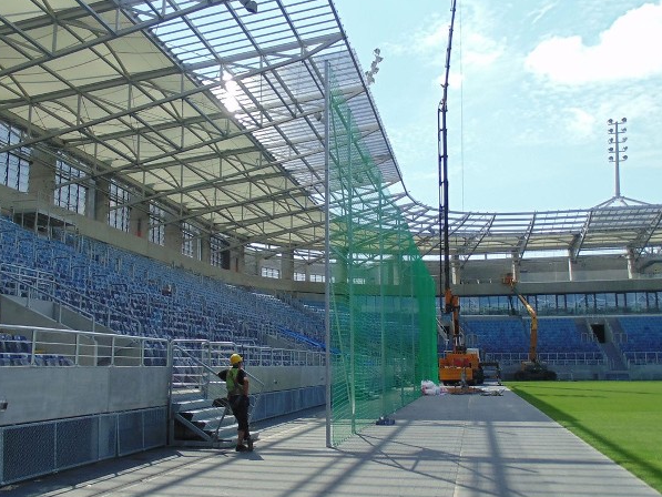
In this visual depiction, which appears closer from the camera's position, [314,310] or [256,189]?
[256,189]

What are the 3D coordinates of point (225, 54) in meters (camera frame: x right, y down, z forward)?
(-3.95, -7.23, 26.38)

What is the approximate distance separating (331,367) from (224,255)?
138ft

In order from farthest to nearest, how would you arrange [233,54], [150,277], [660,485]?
[150,277], [233,54], [660,485]

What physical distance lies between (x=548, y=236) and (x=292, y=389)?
4507cm

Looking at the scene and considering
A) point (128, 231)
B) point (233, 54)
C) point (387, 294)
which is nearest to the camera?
point (387, 294)

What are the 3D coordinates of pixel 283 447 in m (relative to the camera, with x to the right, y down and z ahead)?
(-0.82, 3.40, 12.01)

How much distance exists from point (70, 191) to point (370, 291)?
23.8 m

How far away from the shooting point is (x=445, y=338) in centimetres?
4444

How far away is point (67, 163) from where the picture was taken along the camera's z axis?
33620mm

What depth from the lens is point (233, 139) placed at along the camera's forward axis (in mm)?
34581

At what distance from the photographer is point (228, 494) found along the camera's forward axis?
25.8ft

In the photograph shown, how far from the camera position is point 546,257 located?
2561 inches

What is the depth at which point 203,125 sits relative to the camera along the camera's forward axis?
1268 inches

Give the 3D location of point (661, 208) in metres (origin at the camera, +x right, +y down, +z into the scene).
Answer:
(24.25, -2.96, 53.98)

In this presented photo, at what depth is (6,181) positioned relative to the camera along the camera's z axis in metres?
30.4

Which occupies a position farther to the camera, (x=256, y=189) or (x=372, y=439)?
(x=256, y=189)

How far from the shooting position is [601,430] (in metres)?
14.9

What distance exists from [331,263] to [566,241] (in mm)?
53285

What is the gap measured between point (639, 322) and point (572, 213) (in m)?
12.3

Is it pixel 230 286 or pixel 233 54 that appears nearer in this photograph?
pixel 233 54

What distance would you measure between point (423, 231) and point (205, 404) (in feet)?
149

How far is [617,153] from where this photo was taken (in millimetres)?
73921
